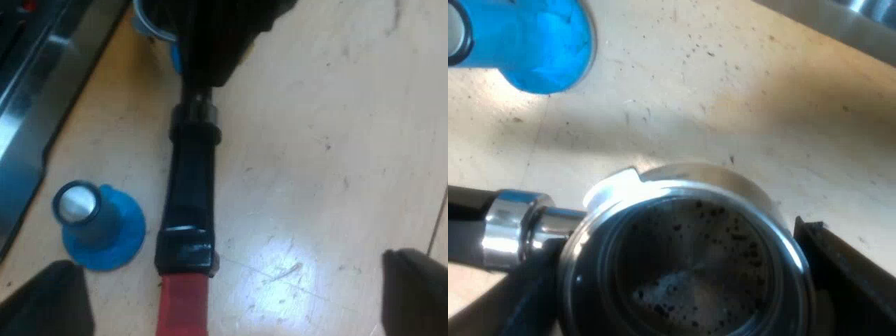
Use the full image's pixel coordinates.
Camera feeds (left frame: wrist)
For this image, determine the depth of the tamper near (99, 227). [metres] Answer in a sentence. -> The tamper near (99, 227) is at a depth of 0.249 m.
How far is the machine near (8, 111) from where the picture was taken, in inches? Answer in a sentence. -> From where the picture was taken, the machine near (8, 111) is about 10.7 in away.
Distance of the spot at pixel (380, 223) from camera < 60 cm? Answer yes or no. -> yes
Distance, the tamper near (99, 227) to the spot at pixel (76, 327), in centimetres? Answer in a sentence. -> Measured in 3D, the distance from the tamper near (99, 227) to the spot at pixel (76, 327) is 14.4 cm.
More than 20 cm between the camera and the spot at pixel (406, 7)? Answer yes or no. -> yes
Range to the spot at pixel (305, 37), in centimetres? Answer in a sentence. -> The spot at pixel (305, 37) sits 34.9 cm from the camera.
